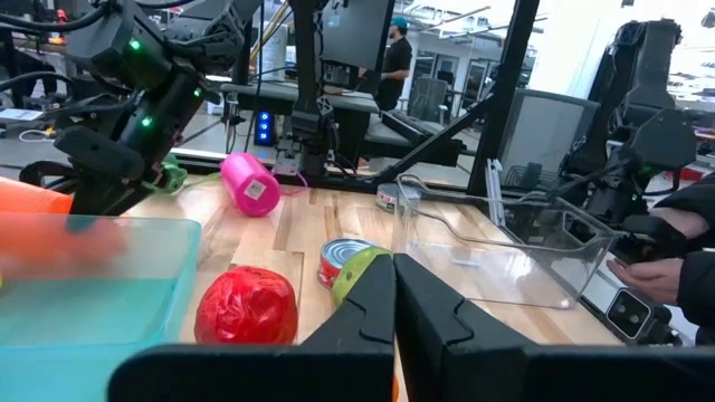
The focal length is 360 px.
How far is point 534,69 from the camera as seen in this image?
13.210 ft

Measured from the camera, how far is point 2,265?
34.4cm

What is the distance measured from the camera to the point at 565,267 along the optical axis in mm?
430

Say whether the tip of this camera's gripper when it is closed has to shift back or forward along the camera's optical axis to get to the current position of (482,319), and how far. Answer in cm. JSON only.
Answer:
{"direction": "back", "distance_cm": 4.3}

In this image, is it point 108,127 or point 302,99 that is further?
point 302,99

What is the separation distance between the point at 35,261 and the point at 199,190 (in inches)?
11.93

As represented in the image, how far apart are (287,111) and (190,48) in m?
0.68

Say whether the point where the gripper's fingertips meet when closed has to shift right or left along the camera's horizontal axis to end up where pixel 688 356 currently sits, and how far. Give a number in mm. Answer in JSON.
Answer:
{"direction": "right", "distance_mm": 22}

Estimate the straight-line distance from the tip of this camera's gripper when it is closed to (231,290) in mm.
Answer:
207

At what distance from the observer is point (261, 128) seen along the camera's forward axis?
106.2 centimetres

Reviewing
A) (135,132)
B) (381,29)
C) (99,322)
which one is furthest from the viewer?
(381,29)

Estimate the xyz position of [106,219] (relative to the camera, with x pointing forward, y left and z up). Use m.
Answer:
(0.353, 0.250, -0.014)

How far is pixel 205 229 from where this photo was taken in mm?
509

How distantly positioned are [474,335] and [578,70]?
4575mm

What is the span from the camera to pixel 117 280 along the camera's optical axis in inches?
14.77

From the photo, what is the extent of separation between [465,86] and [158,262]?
4325mm

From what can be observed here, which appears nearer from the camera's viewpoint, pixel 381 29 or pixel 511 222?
pixel 511 222

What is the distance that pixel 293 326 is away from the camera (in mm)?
286

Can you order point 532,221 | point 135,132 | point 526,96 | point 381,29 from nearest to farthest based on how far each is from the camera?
point 135,132, point 532,221, point 381,29, point 526,96

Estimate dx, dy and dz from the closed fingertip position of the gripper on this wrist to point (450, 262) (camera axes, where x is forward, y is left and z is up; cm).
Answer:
(32.6, -9.8, -5.1)

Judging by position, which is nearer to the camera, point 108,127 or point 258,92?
point 108,127

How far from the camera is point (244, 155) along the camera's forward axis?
0.63m

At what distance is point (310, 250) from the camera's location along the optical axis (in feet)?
1.63

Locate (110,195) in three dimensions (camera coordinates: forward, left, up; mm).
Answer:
(383, 268, 10)

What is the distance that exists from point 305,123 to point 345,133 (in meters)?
0.39

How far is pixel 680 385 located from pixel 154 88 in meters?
0.45

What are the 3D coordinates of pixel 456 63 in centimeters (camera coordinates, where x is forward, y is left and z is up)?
(422.0, -112.0, 166.3)
